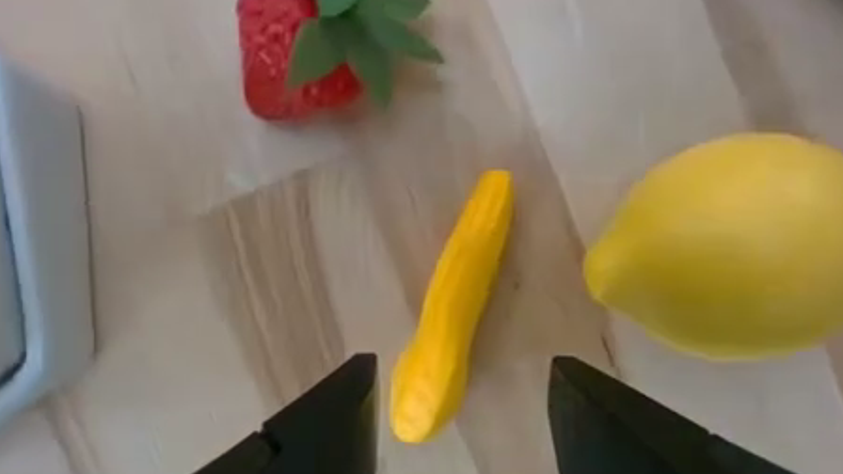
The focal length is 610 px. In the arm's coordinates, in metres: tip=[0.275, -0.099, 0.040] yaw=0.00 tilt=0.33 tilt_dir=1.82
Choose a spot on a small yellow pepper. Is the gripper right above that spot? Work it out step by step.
Small yellow pepper: pixel (452, 324)
Spot straight below the gripper: (465, 356)
Gap right in the picture ~ -0.003 m
Gap up in the picture ~ 0.007 m
Picture right, in the arm's axes = (cos(yaw), sin(yaw)) = (cos(0.00), sin(0.00)) = (1.000, 0.000)
Picture up, in the arm's axes = (-sin(yaw), cos(yaw)) = (0.000, 1.000)
Move = gap right * picture right + gap up * picture up = -0.003 * (1.000, 0.000) + 0.007 * (0.000, 1.000) = (-0.003, 0.007) m
Target = tip + move = (0.275, -0.099) + (-0.003, 0.007) = (0.272, -0.092) m
Distance to move = sqrt((-0.003)**2 + 0.007**2) = 0.008 m
Lined up (within 0.02 m)? 0.008 < 0.02, so yes
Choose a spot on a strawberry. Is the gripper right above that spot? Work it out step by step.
Strawberry: pixel (307, 40)
Spot straight below the gripper: (465, 356)
Gap right in the picture ~ -0.029 m
Gap up in the picture ~ 0.063 m
Picture right, in the arm's axes = (cos(yaw), sin(yaw)) = (cos(0.00), sin(0.00)) = (1.000, 0.000)
Picture up, in the arm's axes = (-sin(yaw), cos(yaw)) = (0.000, 1.000)
Move = gap right * picture right + gap up * picture up = -0.029 * (1.000, 0.000) + 0.063 * (0.000, 1.000) = (-0.029, 0.063) m
Target = tip + move = (0.275, -0.099) + (-0.029, 0.063) = (0.246, -0.036) m
Distance to move = sqrt((-0.029)**2 + 0.063**2) = 0.069 m
Lined up (within 0.02 m)? 0.069 >= 0.02, so no
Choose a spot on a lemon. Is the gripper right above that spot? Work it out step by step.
Lemon: pixel (759, 243)
Spot straight below the gripper: (465, 356)
Gap right in the picture ~ 0.051 m
Gap up in the picture ~ 0.024 m
Picture right, in the arm's axes = (cos(yaw), sin(yaw)) = (cos(0.00), sin(0.00)) = (1.000, 0.000)
Picture up, in the arm's axes = (-sin(yaw), cos(yaw)) = (0.000, 1.000)
Move = gap right * picture right + gap up * picture up = 0.051 * (1.000, 0.000) + 0.024 * (0.000, 1.000) = (0.051, 0.024) m
Target = tip + move = (0.275, -0.099) + (0.051, 0.024) = (0.326, -0.075) m
Distance to move = sqrt(0.051**2 + 0.024**2) = 0.056 m
Lined up (within 0.02 m)? 0.056 >= 0.02, so no
